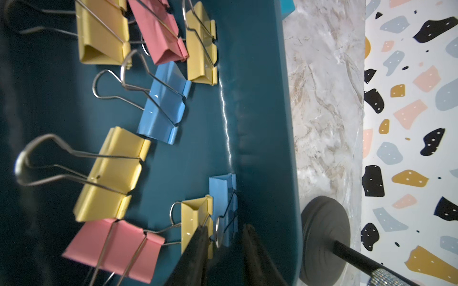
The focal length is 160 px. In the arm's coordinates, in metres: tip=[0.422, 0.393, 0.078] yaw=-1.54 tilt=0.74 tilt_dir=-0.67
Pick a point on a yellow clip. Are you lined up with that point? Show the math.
Yellow clip: pixel (196, 215)
Where the gripper would land if it went straight down: (204, 214)
Gap right in the picture: about -0.008 m
Gap up in the picture: about 0.002 m
Picture right, in the arm's axes = (cos(yaw), sin(yaw)) = (cos(-1.54), sin(-1.54)) = (0.031, -1.000)
Picture up, in the arm's axes = (-sin(yaw), cos(yaw)) = (1.000, 0.031)
Move = gap right * picture right + gap up * picture up = -0.008 * (0.031, -1.000) + 0.002 * (1.000, 0.031) = (0.002, 0.008) m
Goal = tip + move = (0.422, 0.393) + (0.002, 0.008) = (0.424, 0.401) m
Length of the move = sqrt(0.002^2 + 0.008^2) = 0.008 m
Lined up (within 0.02 m)? 0.008 < 0.02, so yes
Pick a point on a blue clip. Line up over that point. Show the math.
Blue clip: pixel (223, 195)
Where the gripper would land if it went straight down: (204, 214)
Gap right in the picture: about 0.017 m
Gap up in the picture: about 0.012 m
Picture right, in the arm's axes = (cos(yaw), sin(yaw)) = (cos(-1.54), sin(-1.54)) = (0.031, -1.000)
Picture up, in the arm's axes = (-sin(yaw), cos(yaw)) = (1.000, 0.031)
Move = gap right * picture right + gap up * picture up = 0.017 * (0.031, -1.000) + 0.012 * (1.000, 0.031) = (0.013, -0.017) m
Goal = tip + move = (0.422, 0.393) + (0.013, -0.017) = (0.435, 0.376) m
Length of the move = sqrt(0.013^2 + (-0.017)^2) = 0.021 m
Lined up already (within 0.02 m)? 0.021 >= 0.02, so no
